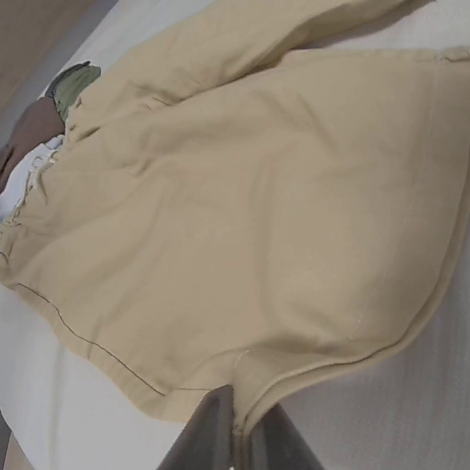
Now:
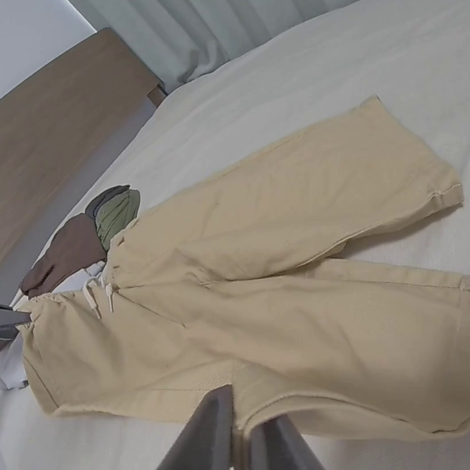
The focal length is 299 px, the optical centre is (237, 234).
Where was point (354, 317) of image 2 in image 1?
[317, 77]
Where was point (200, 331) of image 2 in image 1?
[152, 142]
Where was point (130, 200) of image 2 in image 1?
[90, 73]
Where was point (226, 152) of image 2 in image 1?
[190, 8]
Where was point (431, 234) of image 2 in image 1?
[403, 23]
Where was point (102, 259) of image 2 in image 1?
[61, 132]
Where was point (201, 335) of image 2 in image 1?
[153, 146]
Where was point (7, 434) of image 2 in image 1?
out of view
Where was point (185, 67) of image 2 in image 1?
out of view
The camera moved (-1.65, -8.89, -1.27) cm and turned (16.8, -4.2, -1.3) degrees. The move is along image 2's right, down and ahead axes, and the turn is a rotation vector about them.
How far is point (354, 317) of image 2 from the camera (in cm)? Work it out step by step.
Same point in image 1: (317, 77)
Lens distortion: too large to triangulate
Estimated depth ~ 17.4 cm
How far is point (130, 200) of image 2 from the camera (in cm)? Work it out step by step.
Same point in image 1: (90, 73)
Lens distortion: too large to triangulate
Estimated depth ~ 62.3 cm
